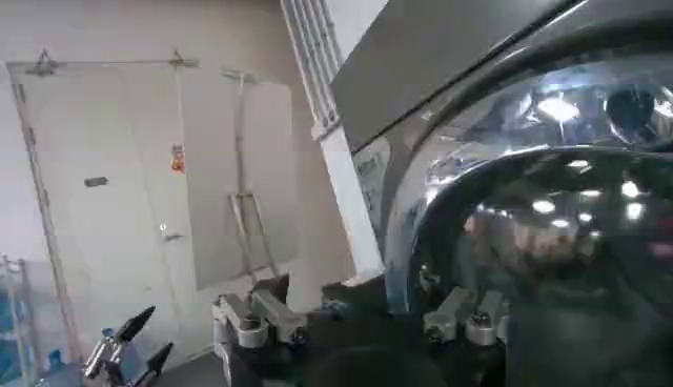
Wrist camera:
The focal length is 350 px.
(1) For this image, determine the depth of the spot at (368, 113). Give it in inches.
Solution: ~21.2 in
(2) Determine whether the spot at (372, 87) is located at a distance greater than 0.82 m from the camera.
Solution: no
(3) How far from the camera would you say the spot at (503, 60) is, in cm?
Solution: ~31.8 cm
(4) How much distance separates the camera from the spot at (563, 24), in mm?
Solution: ~272 mm
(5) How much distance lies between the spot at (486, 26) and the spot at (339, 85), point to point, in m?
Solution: ~0.303 m
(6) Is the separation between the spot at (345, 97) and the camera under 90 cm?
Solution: yes
